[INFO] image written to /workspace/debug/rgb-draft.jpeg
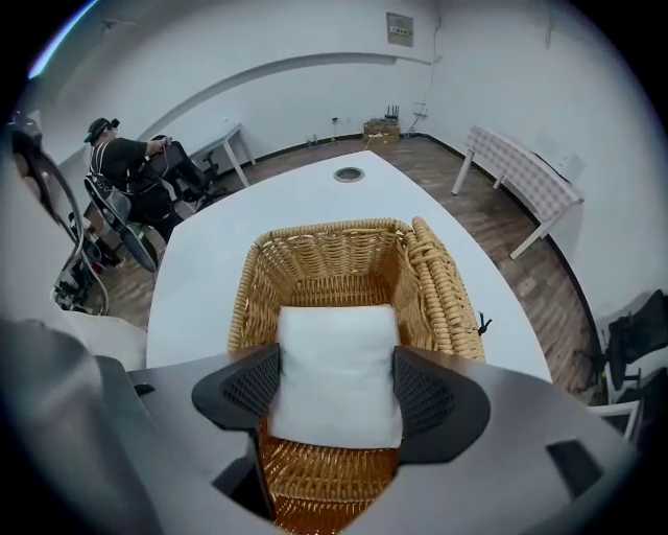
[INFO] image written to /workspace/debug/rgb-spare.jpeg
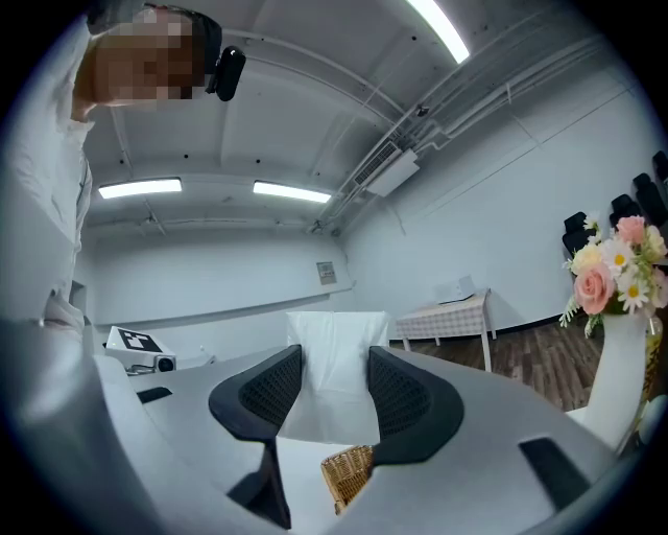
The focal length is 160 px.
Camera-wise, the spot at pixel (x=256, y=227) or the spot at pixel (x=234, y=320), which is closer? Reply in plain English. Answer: The spot at pixel (x=234, y=320) is nearer the lens.
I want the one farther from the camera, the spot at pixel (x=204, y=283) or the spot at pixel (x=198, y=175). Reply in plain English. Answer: The spot at pixel (x=204, y=283) is more distant.
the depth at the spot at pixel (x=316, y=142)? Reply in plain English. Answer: 191.2 cm.
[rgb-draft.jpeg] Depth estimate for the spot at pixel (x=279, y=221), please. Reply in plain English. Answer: I'd say 27.0 cm.
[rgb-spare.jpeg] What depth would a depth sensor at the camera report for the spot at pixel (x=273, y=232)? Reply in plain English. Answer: Looks like 314.7 cm.
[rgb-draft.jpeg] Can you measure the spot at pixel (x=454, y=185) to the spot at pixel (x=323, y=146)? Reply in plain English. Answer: 197.1 cm or so.
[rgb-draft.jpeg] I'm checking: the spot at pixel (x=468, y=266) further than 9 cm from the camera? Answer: Yes
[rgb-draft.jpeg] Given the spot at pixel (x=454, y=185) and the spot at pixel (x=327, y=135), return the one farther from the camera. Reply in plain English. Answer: The more distant is the spot at pixel (x=327, y=135).
